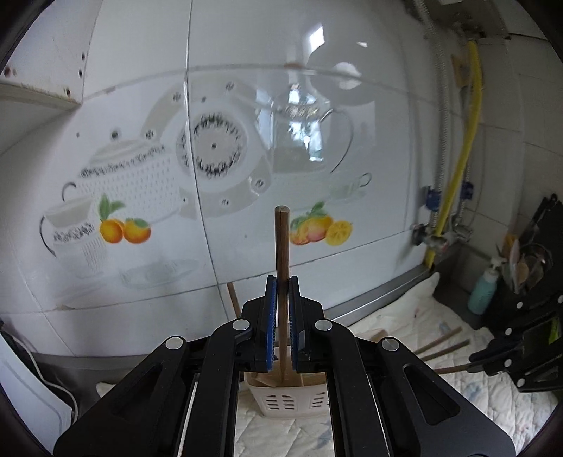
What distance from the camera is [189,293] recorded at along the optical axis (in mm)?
246

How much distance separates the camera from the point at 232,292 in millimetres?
267

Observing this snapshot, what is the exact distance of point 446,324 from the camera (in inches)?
14.61

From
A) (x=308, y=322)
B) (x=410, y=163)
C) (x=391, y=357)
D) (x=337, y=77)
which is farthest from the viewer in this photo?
(x=410, y=163)

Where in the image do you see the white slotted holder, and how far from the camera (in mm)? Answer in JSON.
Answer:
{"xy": [281, 401], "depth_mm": 216}

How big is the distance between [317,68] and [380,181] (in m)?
0.186

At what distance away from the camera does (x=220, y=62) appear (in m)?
0.168

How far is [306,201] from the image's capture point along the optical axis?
26.3cm

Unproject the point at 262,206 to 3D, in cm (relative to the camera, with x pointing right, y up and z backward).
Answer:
(-2.4, 2.4, -24.4)

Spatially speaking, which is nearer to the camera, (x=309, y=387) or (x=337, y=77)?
(x=309, y=387)

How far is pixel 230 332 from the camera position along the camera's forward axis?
0.241 ft

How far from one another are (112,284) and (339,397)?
276mm

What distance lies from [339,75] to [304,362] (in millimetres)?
291

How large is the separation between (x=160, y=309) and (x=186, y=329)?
51 millimetres

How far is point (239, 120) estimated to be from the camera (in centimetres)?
20.1

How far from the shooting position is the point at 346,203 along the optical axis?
0.288 m

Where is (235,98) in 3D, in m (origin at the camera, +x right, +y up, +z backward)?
(-0.050, 0.132, -0.190)

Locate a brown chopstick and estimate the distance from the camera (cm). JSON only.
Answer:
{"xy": [282, 246], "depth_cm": 11.2}

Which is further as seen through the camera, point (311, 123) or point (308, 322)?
point (311, 123)
